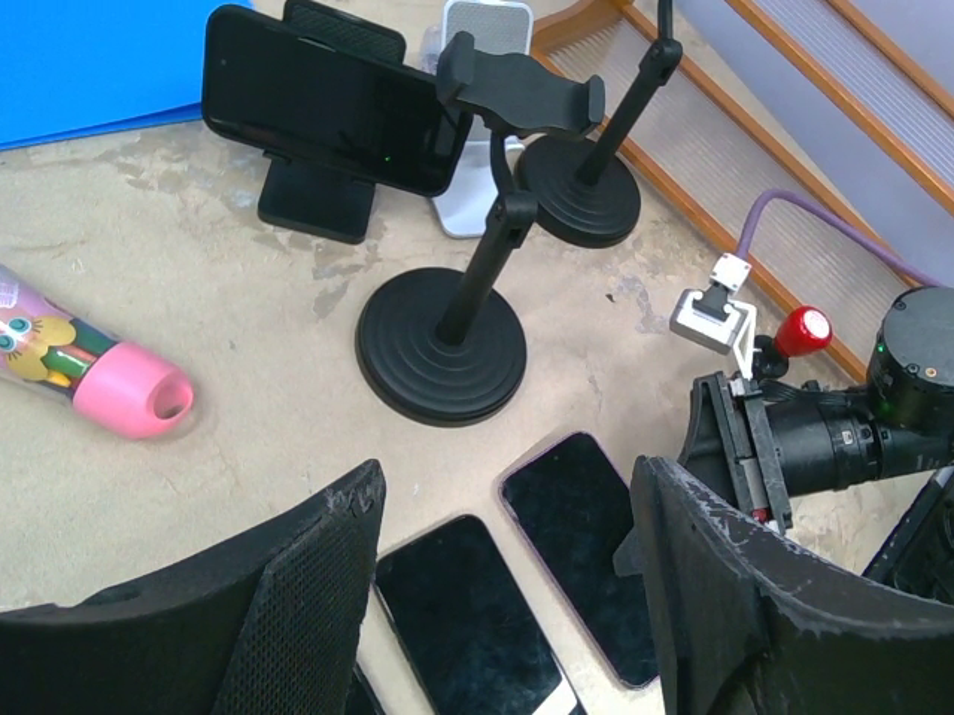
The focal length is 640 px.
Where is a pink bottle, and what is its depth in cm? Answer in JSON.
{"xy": [49, 350], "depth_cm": 29.7}
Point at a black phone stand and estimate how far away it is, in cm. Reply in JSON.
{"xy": [315, 201], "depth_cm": 42.7}
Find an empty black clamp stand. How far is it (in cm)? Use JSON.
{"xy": [443, 350], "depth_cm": 40.7}
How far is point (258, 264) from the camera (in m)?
0.402
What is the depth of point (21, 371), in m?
0.297
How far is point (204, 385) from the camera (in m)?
0.356
